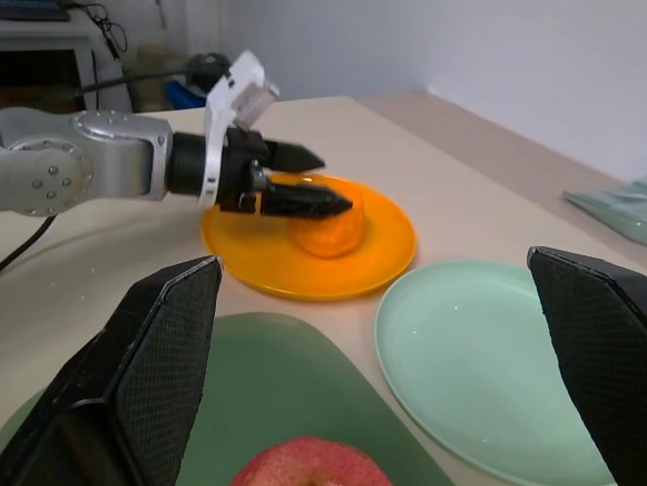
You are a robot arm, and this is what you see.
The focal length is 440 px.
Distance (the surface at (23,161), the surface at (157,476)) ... 26 cm
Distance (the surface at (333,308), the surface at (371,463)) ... 17 cm
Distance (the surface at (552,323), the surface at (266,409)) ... 21 cm
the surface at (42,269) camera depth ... 34 cm
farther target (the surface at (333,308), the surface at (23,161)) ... the surface at (333,308)
